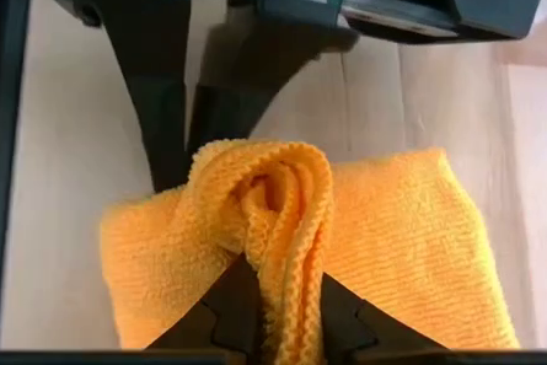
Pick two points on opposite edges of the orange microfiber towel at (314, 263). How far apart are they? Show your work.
Real size ≈ 12.1 cm
Opposite edges: (116, 320), (479, 217)
Size in pixels = √((479 − 116)² + (320 − 217)²) = 377 px
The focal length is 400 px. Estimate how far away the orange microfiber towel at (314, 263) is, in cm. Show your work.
Distance from the camera = focal length × real size / size in pixels = 400 × 12.1 / 377 = 12.8 cm
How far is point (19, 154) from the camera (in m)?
0.140
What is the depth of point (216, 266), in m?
0.103
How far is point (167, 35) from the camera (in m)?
0.093
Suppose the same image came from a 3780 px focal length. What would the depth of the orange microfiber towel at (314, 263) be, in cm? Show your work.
Distance from the camera = focal length × real size / size in pixels = 3780 × 12.1 / 377 = 121.3 cm
